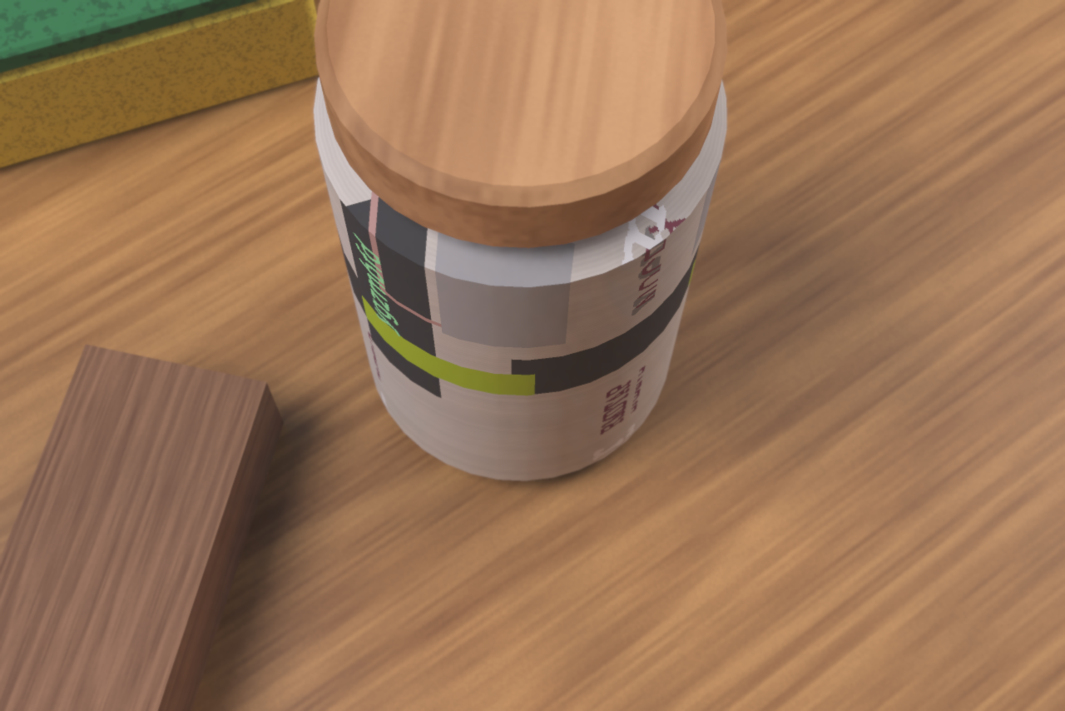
> Verify: the jar at (520,211) has smaller depth from the camera than the spot at pixel (819,660). Answer yes or no.
Yes.
> The spot at pixel (695,305) nearer to the lens than the spot at pixel (385,189)? Answer yes or no.
No.
> Say which is more distant from the camera: the spot at pixel (599,171) or the spot at pixel (1057,691). Tell me briefly.
The spot at pixel (1057,691), I'd say.
> Can you measure the spot at pixel (385,189) to the spot at pixel (135,698), in cm? Roughly is fine. Tell me briefly.
approx 11 cm
> How far off is the spot at pixel (402,315) from whoever took this picture, in cm? Roughly is fine. Tell me briefly.
Approximately 21 cm.
> need distance the spot at pixel (1057,691) to the jar at (520,211)
[cm] Roughly is fine. Tell me briefly.
About 16 cm.
> Please give distance of the spot at pixel (819,660) from the spot at pixel (402,315). [cm] Roughly is fine. Tell me briefly.
Close to 11 cm.
> Please estimate how far the spot at pixel (599,171) lies from the spot at pixel (695,305). [cm] Roughly is fine. Tell me briefly.
About 12 cm apart.
